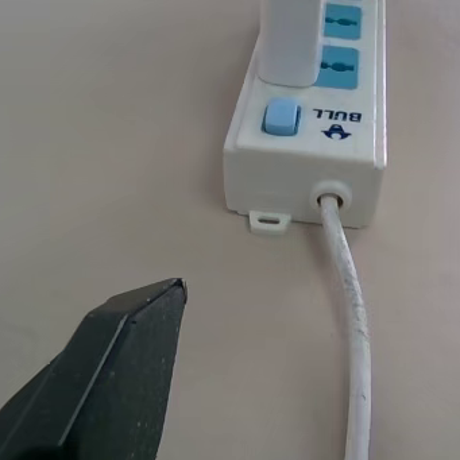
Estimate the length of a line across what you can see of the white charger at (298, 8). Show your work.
True size ~ 2.1 cm
Endpoints: (262, 4), (323, 11)
Size in pixels = sqrt((323 - 262)**2 + (11 - 4)**2) = 61 px
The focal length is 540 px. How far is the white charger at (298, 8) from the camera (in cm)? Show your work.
Distance from the camera = focal length * true size / size in pixels = 540 * 2.1 / 61 = 18.6 cm
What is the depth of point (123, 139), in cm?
22.5
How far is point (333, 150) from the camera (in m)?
0.181
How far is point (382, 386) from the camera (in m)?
0.161
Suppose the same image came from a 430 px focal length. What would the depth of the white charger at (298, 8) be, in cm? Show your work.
Distance from the camera = focal length * true size / size in pixels = 430 * 2.1 / 61 = 14.8 cm
